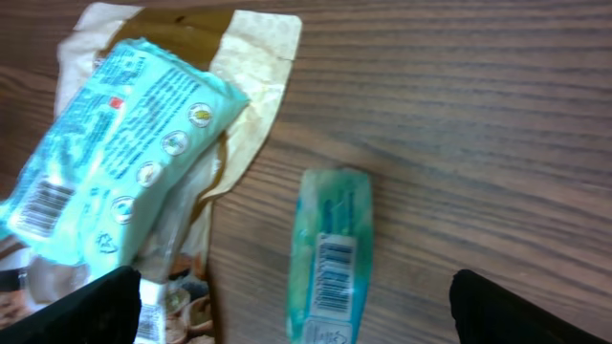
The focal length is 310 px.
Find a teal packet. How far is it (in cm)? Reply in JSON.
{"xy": [332, 247], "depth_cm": 12.4}
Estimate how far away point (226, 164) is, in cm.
17.1
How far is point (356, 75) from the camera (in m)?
0.173
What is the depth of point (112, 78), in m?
0.158
